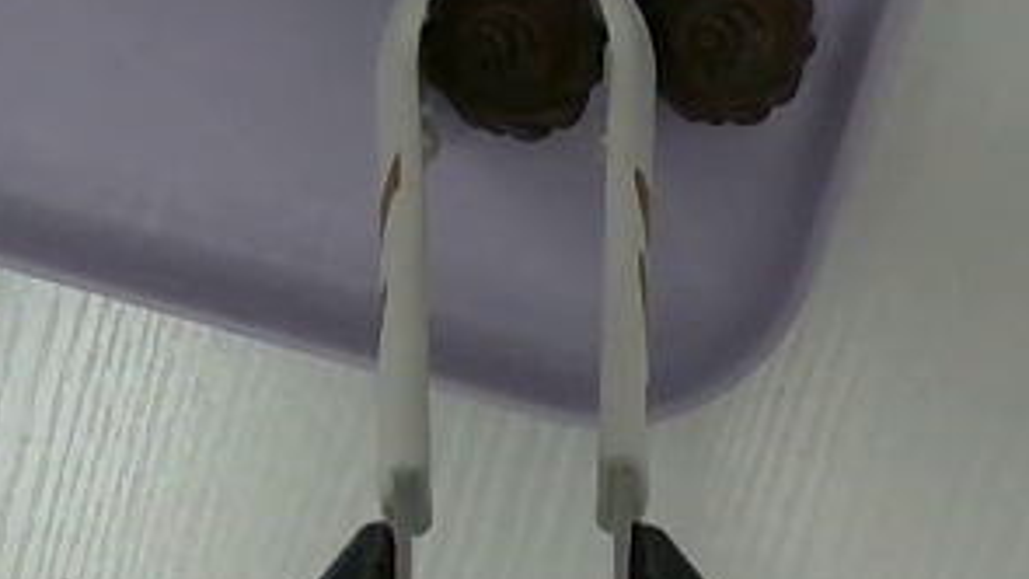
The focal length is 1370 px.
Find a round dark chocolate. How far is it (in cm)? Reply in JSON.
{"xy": [507, 43], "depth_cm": 20.7}
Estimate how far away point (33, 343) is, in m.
0.24
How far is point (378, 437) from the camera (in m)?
0.24
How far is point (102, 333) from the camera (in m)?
0.24
